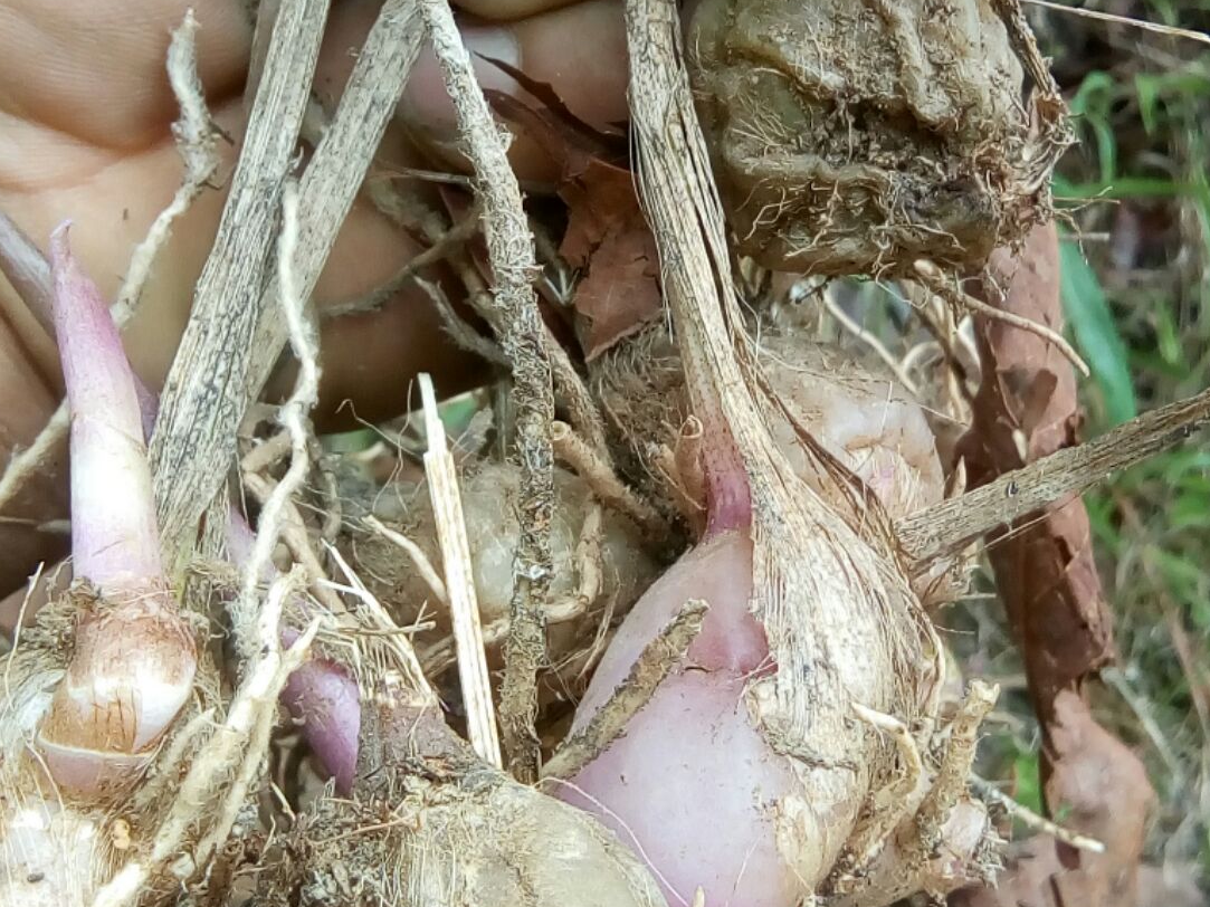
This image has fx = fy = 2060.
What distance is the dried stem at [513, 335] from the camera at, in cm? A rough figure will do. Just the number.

19

